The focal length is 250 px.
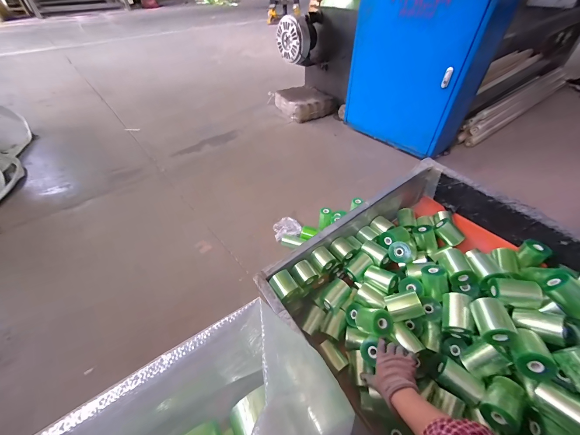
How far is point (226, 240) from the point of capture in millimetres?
1100

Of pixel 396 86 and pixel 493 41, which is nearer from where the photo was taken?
pixel 493 41

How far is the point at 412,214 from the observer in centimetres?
97.7

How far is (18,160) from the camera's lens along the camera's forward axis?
5.309ft

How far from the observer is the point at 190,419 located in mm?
287

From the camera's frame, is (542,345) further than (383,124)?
No

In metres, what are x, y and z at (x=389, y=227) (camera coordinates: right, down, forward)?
(0.360, 0.035, 0.907)

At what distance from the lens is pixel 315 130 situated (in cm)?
184.7

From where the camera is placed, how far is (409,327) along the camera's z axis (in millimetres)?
713

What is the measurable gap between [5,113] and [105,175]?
46.11 inches

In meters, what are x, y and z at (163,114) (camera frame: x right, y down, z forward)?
(-1.087, -0.888, 2.168)

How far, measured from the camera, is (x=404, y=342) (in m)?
0.650

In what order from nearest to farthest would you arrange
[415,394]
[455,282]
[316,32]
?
[415,394], [455,282], [316,32]

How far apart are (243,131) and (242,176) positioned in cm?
49.0

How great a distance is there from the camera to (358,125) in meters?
1.687

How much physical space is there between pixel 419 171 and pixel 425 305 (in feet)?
1.615

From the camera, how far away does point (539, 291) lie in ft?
1.957

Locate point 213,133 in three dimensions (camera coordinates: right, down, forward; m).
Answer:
(-0.585, -0.642, 1.918)

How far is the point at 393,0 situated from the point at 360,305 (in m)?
1.379

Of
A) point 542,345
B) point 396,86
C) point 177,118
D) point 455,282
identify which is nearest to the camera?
point 542,345

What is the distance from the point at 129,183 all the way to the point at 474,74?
1807mm

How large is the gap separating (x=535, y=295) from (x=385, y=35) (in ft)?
4.337
